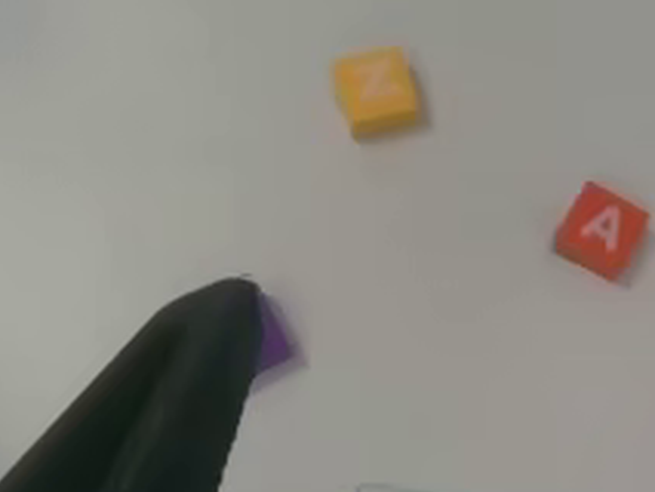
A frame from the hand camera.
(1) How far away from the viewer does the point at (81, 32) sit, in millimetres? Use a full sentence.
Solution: By my estimate, the point at (81, 32) is 462mm from the camera.
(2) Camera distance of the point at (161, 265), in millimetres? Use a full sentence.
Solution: The camera's distance to the point at (161, 265) comes out to 423mm.
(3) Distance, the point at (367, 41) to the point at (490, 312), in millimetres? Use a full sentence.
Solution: Measured in 3D, the distance from the point at (367, 41) to the point at (490, 312) is 132mm.
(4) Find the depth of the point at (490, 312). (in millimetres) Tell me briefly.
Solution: The point at (490, 312) is at a depth of 405mm.
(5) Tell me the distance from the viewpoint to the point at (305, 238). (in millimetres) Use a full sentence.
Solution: Along the camera's viewing axis, the point at (305, 238) is 423mm out.
